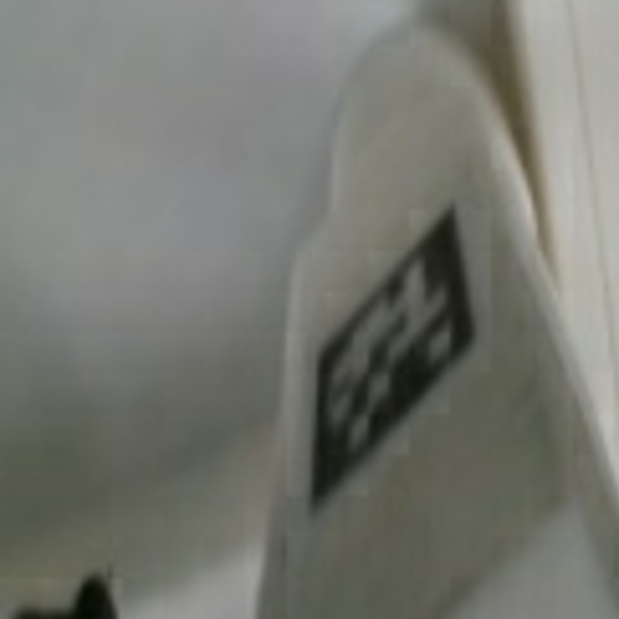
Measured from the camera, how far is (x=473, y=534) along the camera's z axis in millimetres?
64

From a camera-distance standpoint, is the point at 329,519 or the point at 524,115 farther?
the point at 524,115

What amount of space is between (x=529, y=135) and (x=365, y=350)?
0.149ft

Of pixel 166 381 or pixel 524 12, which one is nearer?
pixel 524 12

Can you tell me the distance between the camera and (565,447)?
63 millimetres

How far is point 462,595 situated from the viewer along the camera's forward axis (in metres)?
0.06

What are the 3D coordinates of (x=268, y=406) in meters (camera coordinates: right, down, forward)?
(-0.008, 0.011, 0.164)

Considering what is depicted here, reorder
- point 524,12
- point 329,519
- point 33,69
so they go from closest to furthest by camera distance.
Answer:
point 329,519 < point 524,12 < point 33,69

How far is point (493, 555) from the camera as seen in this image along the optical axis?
0.06 m

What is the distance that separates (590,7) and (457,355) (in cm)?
5.2

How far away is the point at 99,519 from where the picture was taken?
0.17 m

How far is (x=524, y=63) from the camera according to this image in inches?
4.72

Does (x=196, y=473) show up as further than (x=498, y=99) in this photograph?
Yes

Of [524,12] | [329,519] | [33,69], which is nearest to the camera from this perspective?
[329,519]

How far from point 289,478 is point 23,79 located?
8.2 cm

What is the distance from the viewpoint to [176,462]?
0.17 metres

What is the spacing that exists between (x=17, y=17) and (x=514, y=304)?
10.2 centimetres

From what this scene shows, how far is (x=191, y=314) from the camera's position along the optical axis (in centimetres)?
15.9

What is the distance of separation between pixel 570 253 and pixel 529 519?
0.228ft

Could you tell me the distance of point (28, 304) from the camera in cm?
16.0

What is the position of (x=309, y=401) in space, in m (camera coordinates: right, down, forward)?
(0.000, 0.006, 0.097)

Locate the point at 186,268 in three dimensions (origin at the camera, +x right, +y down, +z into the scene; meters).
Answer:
(-0.023, -0.004, 0.157)
